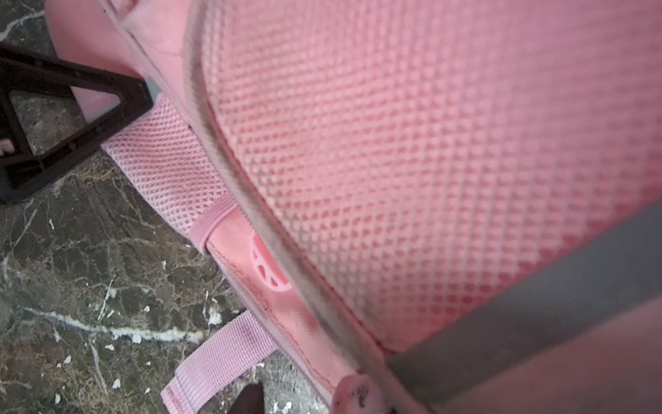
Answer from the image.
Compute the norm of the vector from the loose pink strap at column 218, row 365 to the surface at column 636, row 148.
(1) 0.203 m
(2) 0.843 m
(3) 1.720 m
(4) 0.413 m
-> 1
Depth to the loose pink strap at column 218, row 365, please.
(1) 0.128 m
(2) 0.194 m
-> 2
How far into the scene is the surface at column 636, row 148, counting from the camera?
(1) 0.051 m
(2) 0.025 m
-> 1
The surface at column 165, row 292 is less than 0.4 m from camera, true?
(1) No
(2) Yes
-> 2
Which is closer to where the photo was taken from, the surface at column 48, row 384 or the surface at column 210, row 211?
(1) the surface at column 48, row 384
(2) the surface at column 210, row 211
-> 2
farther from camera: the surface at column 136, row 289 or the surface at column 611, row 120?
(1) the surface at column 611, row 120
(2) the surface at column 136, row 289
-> 2
